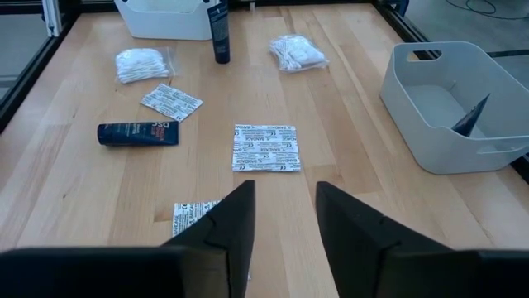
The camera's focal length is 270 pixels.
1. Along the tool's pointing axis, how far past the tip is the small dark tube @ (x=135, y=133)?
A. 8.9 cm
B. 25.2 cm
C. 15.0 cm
B
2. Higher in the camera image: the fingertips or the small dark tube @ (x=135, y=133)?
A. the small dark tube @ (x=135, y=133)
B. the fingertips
A
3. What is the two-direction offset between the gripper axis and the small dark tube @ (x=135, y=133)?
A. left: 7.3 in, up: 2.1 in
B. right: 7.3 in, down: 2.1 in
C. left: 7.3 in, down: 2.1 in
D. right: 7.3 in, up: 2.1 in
C
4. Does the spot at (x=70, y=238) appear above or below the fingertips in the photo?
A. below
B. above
A
